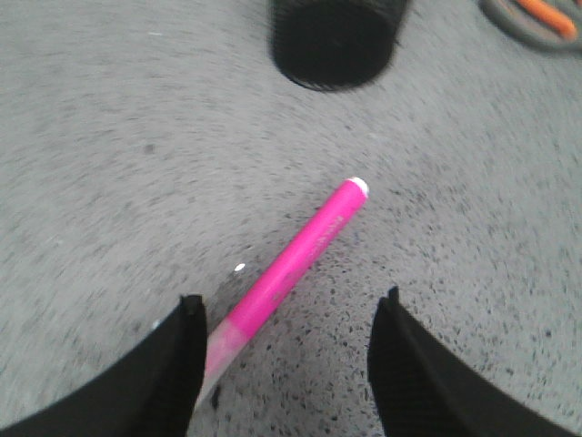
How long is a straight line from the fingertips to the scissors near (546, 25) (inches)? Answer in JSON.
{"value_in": 11.4}

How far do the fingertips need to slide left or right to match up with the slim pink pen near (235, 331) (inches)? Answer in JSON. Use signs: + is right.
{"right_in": -0.9}

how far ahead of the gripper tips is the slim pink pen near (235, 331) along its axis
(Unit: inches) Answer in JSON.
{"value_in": 2.8}

